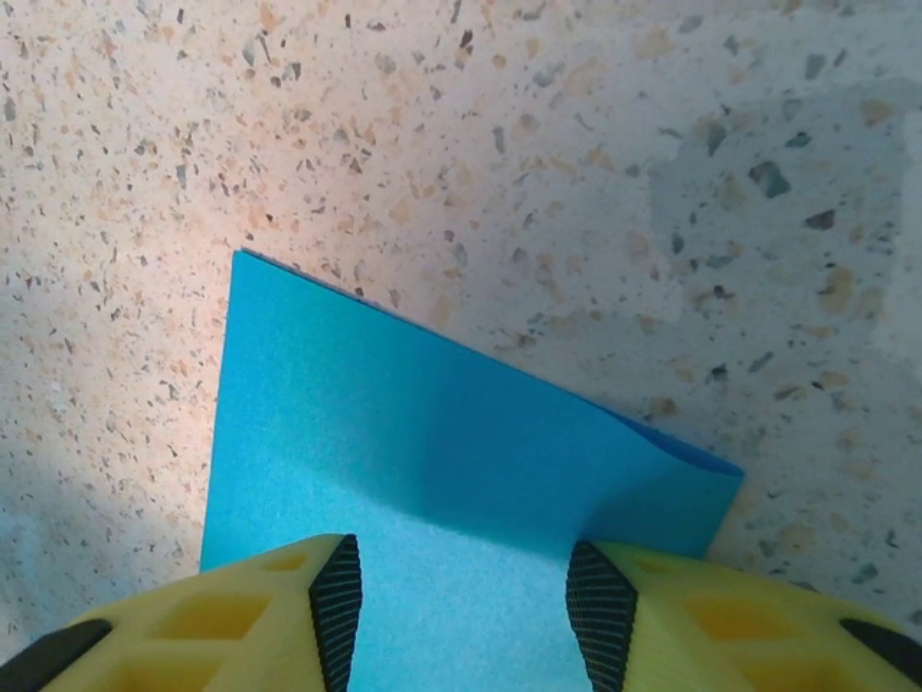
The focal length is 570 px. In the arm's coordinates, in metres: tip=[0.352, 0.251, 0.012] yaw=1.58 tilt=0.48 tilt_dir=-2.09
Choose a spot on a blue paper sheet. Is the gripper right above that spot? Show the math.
Blue paper sheet: pixel (366, 426)
Going straight down, the gripper lands at: (484, 543)
Error right in the picture ≈ -0.023 m
Error up in the picture ≈ 0.018 m
Picture right, in the arm's axes = (cos(yaw), sin(yaw)) = (cos(1.58), sin(1.58)) = (-0.009, 1.000)
Picture up, in the arm's axes = (-sin(yaw), cos(yaw)) = (-1.000, -0.009)
Move = error right · picture right + error up · picture up = -0.023 · (-0.009, 1.000) + 0.018 · (-1.000, -0.009) = (-0.018, -0.023) m
Goal = tip + move = (0.352, 0.251) + (-0.018, -0.023) = (0.334, 0.228) m
Distance to move = √((-0.018)² + (-0.023)²) = 0.029 m
Lined up (within 0.02 m)? 0.029 ≥ 0.02, so no
